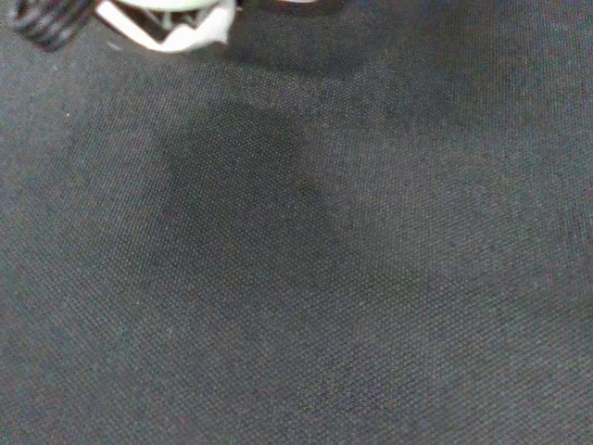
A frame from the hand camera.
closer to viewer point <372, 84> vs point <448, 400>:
point <448, 400>
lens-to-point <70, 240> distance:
11.5 cm
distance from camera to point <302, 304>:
10.8 cm
